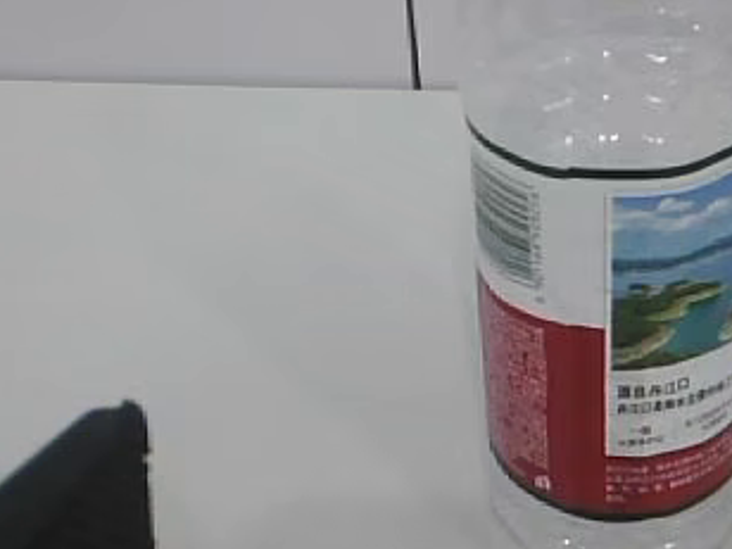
The estimated depth of the point at 571,331 from the camera is 23.4cm.
In this image, the depth of the point at 659,412 is roughly 24.2cm.
Of the point at 46,531 and the point at 611,172, the shallower in depth is the point at 46,531.
The point at 269,388 has a depth from the camera of 36.7cm.
The distance from the camera to the point at 531,41 comes out to 21.0cm.
The distance from the camera to the point at 279,431 is 35.0cm.
A straight line from the point at 46,531 to the point at 659,412 would be 17.2cm long.
